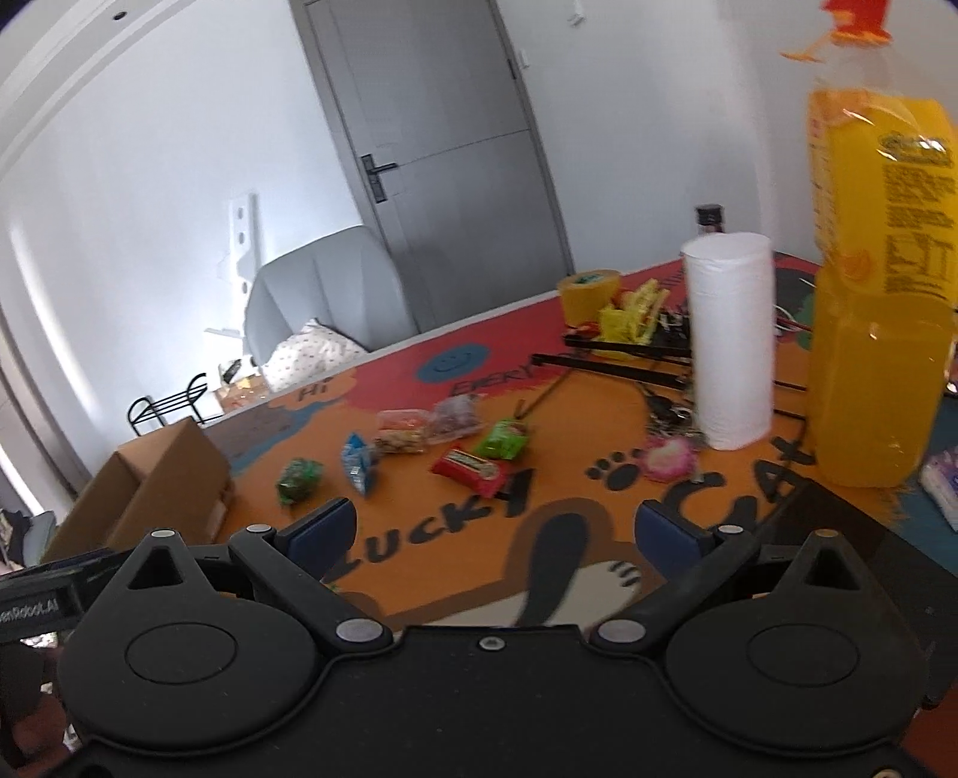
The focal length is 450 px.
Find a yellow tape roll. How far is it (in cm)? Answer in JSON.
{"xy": [587, 294], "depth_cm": 51.2}
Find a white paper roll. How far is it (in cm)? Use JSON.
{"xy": [731, 342], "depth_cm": 25.3}
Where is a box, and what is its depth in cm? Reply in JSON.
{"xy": [174, 479], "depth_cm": 33.4}
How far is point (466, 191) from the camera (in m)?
1.91
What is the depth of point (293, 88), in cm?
153.4
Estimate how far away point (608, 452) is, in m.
0.34
